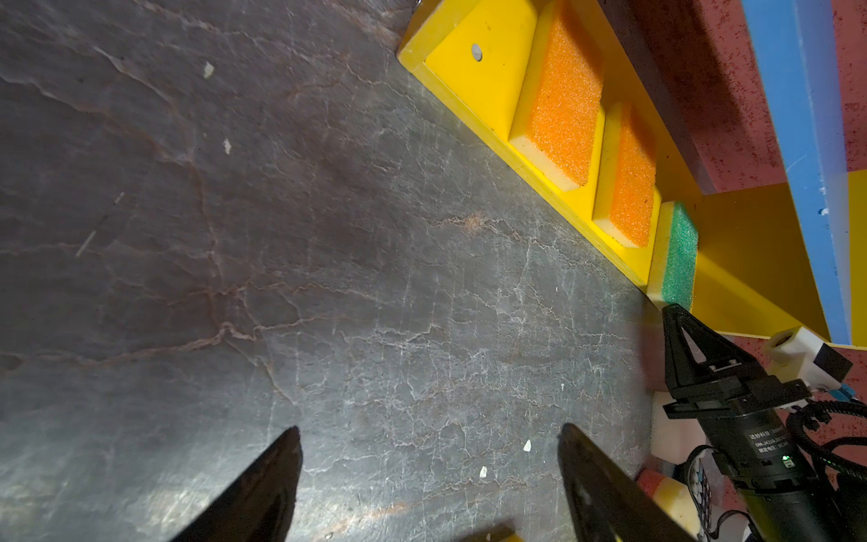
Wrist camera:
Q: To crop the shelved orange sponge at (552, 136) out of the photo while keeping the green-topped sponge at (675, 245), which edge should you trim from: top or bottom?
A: top
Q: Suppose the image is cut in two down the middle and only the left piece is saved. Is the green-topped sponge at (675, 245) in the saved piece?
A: no
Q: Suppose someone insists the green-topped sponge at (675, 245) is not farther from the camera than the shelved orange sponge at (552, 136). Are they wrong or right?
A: wrong
